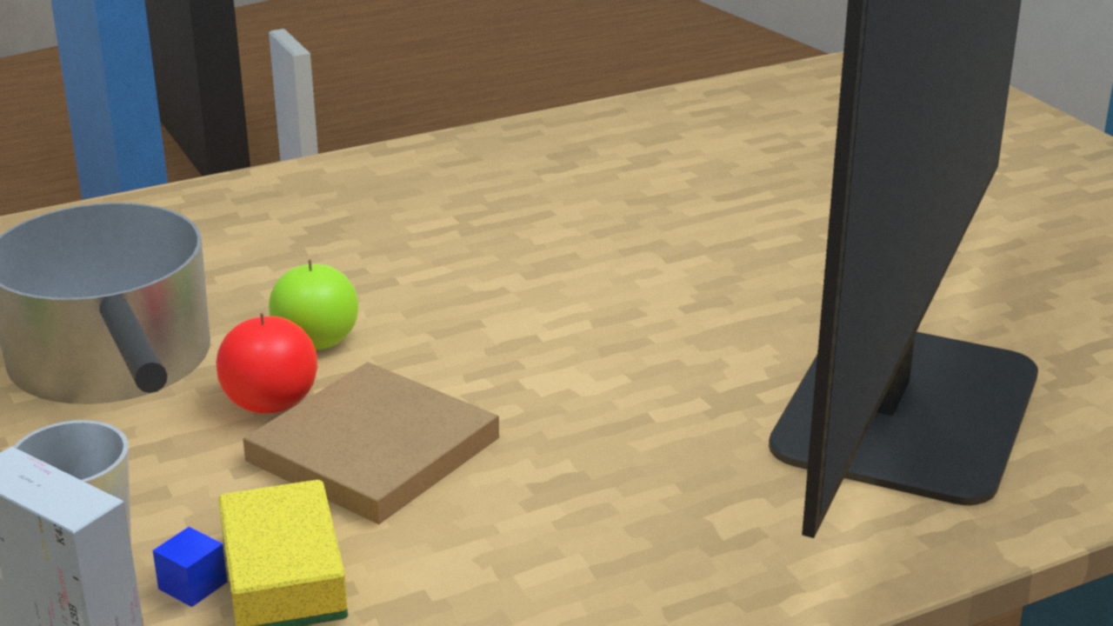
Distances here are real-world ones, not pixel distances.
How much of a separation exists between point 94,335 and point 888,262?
1.990 ft

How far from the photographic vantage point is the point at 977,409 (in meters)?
1.283

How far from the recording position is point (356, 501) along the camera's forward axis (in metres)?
1.177

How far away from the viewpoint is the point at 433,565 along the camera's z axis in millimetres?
1133

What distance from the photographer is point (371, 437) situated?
1.231 meters

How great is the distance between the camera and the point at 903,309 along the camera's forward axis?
3.809 feet

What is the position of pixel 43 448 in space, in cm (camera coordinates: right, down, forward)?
(-33.1, 8.7, 108.0)

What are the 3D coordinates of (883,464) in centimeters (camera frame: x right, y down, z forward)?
(23.9, 11.1, 121.9)

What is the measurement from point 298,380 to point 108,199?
0.468 meters

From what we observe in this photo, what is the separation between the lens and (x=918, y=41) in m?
1.014

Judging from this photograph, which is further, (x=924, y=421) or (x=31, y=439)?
(x=924, y=421)

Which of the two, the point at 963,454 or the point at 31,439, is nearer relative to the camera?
the point at 31,439

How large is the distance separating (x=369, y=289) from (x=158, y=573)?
1.407 feet

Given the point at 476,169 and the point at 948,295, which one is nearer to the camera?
the point at 948,295

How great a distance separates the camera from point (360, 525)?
3.848ft

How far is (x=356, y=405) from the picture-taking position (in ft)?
4.163

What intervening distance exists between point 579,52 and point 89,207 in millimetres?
3350

